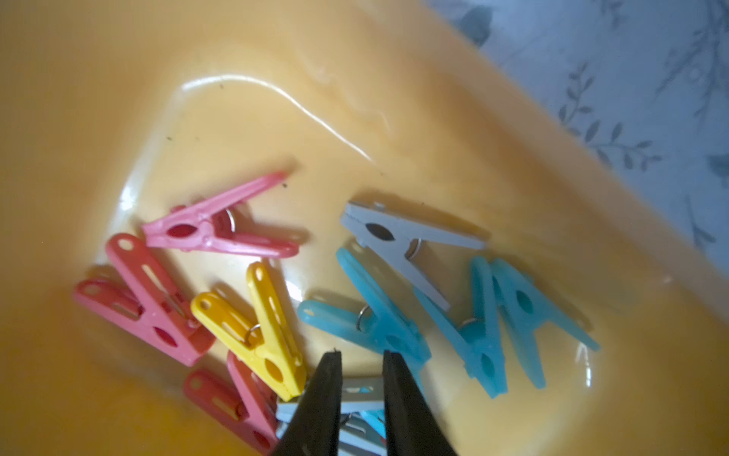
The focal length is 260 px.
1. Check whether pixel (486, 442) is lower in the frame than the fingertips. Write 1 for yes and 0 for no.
1.
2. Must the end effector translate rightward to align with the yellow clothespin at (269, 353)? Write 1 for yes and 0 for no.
0
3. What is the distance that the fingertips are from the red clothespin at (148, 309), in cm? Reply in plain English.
I'd put it at 8.6 cm.
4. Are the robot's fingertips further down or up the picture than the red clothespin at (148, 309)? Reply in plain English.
In the picture, the robot's fingertips appear further down.
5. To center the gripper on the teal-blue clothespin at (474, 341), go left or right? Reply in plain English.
Looks like right.
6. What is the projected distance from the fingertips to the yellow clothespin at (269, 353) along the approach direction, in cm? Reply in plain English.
Approx. 0.7 cm.
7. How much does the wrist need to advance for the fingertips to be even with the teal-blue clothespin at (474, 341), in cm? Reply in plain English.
It's 1.1 cm.
